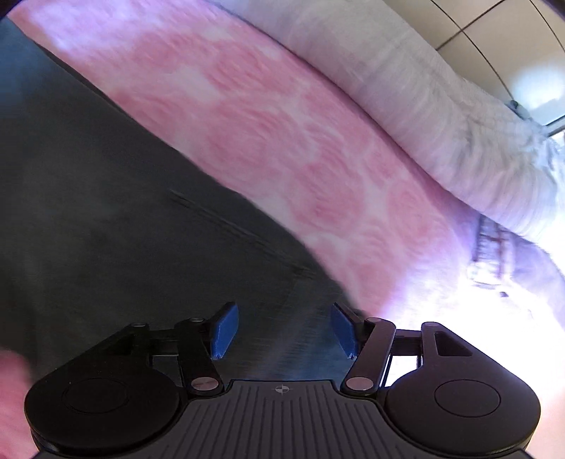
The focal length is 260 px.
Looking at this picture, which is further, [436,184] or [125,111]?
[436,184]

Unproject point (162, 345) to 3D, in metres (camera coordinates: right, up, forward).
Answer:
(-0.039, -0.034, 0.078)

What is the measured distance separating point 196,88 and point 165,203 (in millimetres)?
162

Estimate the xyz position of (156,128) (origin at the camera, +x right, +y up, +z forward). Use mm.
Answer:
(-124, 118, 226)

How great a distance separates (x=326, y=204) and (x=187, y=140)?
16.5 cm

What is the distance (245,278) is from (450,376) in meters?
0.17

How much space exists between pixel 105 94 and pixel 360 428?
335mm

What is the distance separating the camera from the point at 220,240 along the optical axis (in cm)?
20.3

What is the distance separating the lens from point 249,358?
0.592 feet

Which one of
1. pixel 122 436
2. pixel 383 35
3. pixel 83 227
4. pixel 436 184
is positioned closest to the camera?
pixel 122 436

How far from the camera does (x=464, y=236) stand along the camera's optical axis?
0.40 meters

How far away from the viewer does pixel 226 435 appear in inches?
1.60

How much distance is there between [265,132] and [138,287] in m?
0.21

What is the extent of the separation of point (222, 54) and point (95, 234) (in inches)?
11.25

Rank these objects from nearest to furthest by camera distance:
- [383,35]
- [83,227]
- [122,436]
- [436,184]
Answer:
[122,436] → [83,227] → [383,35] → [436,184]

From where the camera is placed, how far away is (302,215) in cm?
26.9

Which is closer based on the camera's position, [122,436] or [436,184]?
[122,436]

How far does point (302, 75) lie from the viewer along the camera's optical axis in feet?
1.09

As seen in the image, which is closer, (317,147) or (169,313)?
(169,313)

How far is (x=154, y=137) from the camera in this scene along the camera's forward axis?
20.9 cm

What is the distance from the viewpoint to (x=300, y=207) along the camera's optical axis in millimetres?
271

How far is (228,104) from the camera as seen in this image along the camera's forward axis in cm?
26.8

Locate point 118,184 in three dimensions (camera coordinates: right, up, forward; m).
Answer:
(-0.133, 0.050, 0.183)
